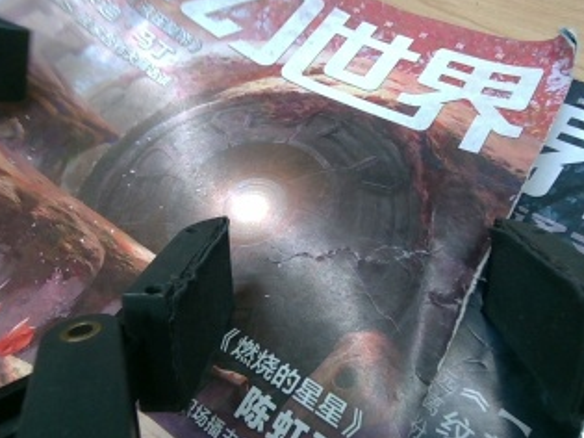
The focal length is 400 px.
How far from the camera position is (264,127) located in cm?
13.4

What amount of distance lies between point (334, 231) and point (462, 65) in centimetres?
8.2

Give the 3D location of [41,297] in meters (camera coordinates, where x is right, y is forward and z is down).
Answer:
(-0.063, 0.106, 0.020)

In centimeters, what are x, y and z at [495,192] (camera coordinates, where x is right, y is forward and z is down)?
(5.1, 9.6, -0.7)

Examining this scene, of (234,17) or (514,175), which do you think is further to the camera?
(234,17)

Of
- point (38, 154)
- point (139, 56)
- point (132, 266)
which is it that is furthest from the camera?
point (139, 56)

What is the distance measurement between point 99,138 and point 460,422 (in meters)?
0.143

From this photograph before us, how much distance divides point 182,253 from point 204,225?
1.4 centimetres

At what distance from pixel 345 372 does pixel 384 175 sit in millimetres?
52

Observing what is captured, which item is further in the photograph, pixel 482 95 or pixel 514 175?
pixel 482 95

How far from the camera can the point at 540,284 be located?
2.76 inches

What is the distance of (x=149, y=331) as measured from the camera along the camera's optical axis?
6.6 centimetres

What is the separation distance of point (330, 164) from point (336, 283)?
38 mm

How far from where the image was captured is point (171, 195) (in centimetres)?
12.3

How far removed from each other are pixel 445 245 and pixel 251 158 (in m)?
0.064

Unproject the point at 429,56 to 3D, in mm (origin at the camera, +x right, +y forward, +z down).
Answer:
(50, 144, -60)

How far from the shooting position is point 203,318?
0.078m

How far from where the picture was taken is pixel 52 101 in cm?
16.7

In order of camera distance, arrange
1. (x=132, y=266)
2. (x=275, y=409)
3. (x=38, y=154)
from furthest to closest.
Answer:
1. (x=38, y=154)
2. (x=132, y=266)
3. (x=275, y=409)

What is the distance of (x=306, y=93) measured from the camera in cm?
14.1

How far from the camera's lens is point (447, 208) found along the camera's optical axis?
0.318 feet

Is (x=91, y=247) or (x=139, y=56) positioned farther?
(x=139, y=56)

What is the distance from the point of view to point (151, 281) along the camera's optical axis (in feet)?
0.230
